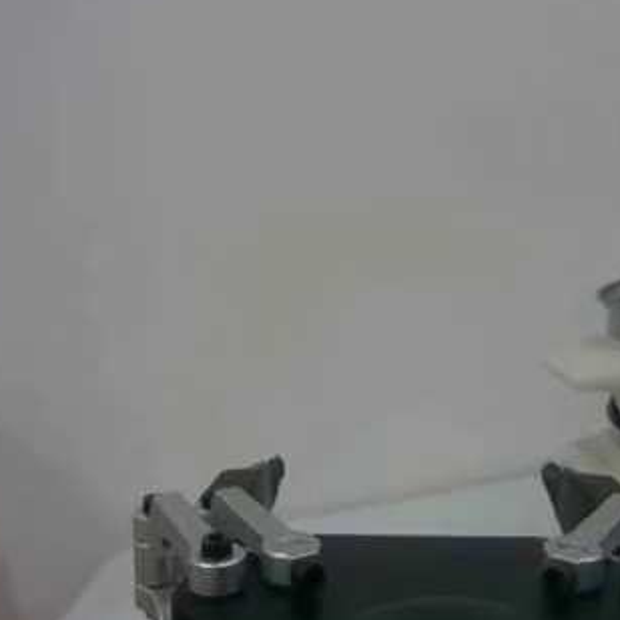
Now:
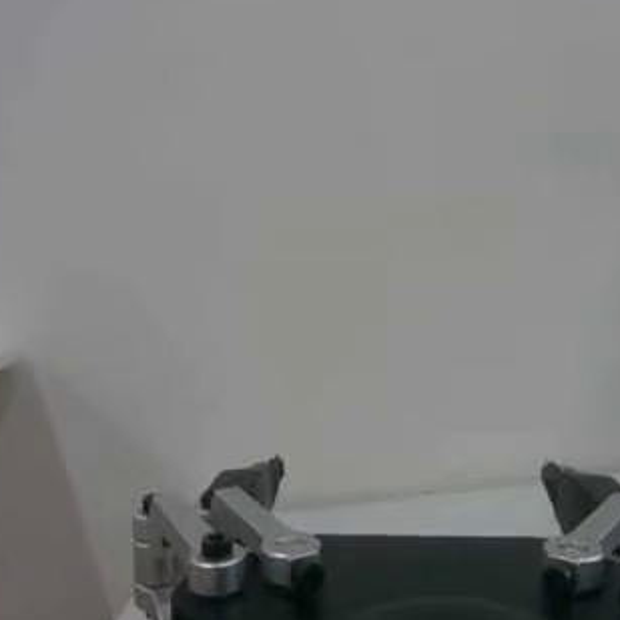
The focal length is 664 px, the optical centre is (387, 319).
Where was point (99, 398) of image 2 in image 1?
[12, 425]
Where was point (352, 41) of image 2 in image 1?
[261, 49]
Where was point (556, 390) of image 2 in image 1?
[482, 394]
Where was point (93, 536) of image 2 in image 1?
[12, 570]
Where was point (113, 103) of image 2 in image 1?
[12, 117]
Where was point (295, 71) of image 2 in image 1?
[204, 81]
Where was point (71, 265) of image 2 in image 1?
out of view
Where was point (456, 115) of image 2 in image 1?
[370, 123]
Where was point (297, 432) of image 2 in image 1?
[223, 450]
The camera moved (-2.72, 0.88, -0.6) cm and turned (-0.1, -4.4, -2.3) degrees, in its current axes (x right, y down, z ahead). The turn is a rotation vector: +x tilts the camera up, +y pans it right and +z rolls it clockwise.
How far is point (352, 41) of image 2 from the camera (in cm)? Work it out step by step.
In image 1: (261, 49)
Lens distortion: small
With the camera's turn undone = (261, 49) rotated by (0.1, 4.4, 2.3) degrees = (324, 47)
Disparity in x = 324 - 352 = -28 px
Pixels from centre = 324 - 387 = -63 px
Depth = (focal length * move right - pixels from centre * move ahead) / disparity = (664 * (-2.72) - (-63) * (-0.6)) / (-28) = (-1806.08 - 37.8) / (-28) = -1843.88 / (-28) = 65.9 cm
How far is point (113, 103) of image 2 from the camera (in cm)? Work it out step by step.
In image 1: (12, 117)
Lens distortion: small
With the camera's turn undone = (12, 117) rotated by (0.1, 4.4, 2.3) degrees = (84, 110)
Disparity in x = 84 - 113 = -29 px
Pixels from centre = 84 - 387 = -303 px
Depth = (focal length * move right - pixels from centre * move ahead) / disparity = (664 * (-2.72) - (-303) * (-0.6)) / (-29) = (-1806.08 - 181.8) / (-29) = -1987.88 / (-29) = 68.5 cm
